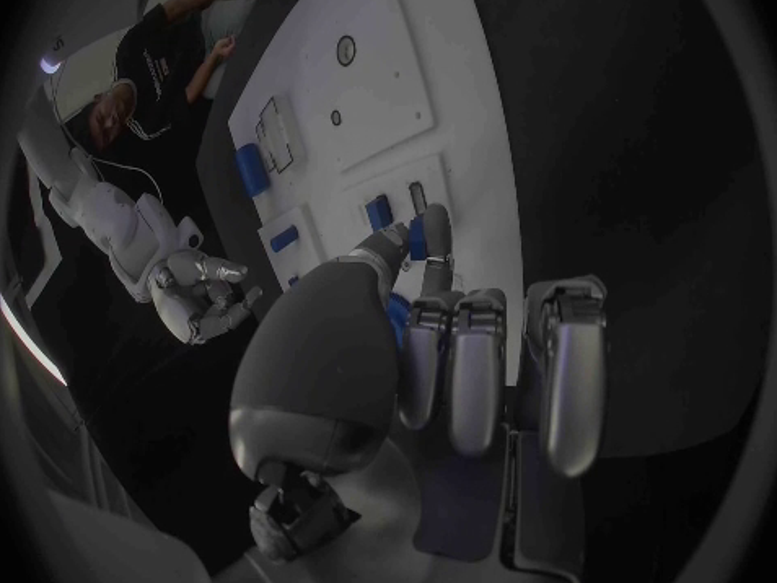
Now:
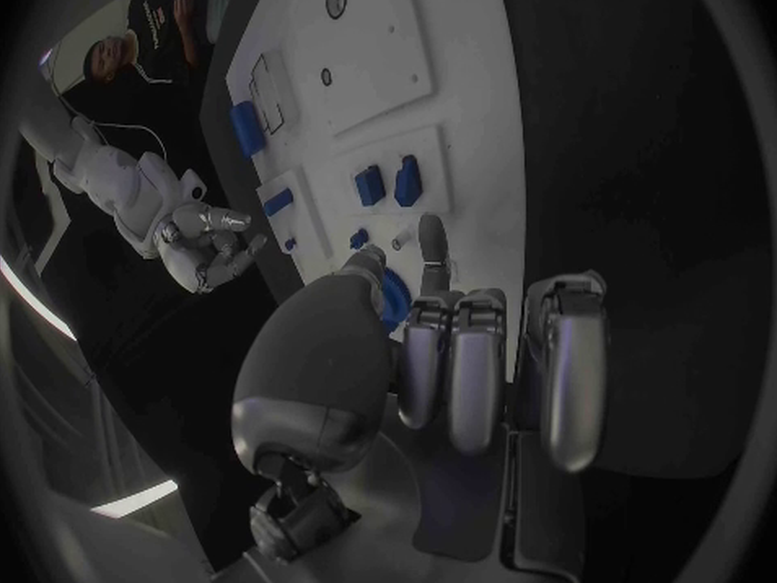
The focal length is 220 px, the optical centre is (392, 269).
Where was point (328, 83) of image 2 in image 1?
[337, 124]
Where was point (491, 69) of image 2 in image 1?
[481, 102]
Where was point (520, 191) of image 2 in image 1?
[512, 201]
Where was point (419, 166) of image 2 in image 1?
[424, 191]
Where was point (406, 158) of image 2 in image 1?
[412, 185]
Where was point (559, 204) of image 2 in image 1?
[546, 206]
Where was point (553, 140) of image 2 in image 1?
[535, 154]
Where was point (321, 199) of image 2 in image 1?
[327, 234]
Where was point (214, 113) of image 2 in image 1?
[213, 158]
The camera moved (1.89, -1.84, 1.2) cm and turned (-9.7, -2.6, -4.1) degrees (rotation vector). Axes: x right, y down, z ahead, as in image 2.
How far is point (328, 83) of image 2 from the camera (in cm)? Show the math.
Same point in image 1: (337, 124)
Lens distortion: too large to triangulate
Depth by eye ≈ 15.2 cm
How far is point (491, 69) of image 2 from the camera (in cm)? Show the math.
Same point in image 1: (481, 102)
Lens distortion: too large to triangulate
Depth by eye ≈ 9.8 cm
